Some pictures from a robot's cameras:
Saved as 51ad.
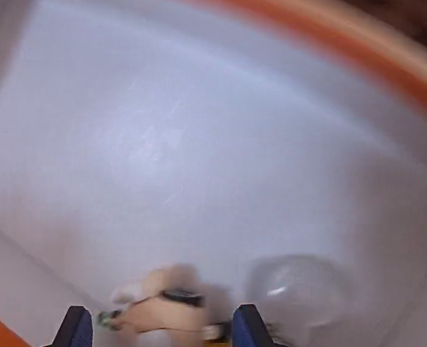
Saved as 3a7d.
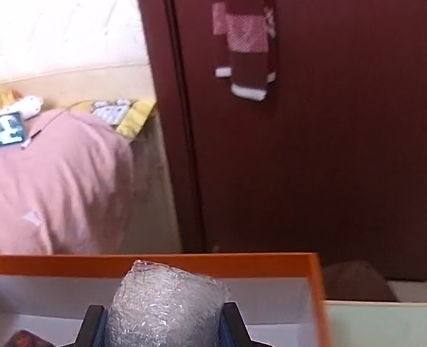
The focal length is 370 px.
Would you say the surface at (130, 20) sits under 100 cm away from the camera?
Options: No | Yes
Yes
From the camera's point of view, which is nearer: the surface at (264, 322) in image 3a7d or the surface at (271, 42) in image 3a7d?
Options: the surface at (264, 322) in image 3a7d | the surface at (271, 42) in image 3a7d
the surface at (264, 322) in image 3a7d
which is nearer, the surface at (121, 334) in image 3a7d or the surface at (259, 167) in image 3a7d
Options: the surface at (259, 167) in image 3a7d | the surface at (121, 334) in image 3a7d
the surface at (121, 334) in image 3a7d
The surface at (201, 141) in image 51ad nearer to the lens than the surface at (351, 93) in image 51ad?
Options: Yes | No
No
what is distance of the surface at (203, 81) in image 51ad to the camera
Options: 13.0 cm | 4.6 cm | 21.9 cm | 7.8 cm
13.0 cm
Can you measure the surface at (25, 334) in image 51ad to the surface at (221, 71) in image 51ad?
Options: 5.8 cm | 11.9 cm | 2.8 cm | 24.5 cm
11.9 cm
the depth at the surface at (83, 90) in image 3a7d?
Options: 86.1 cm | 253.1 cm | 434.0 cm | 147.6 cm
86.1 cm
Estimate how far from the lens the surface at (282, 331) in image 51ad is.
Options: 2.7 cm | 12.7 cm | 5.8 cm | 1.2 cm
12.7 cm
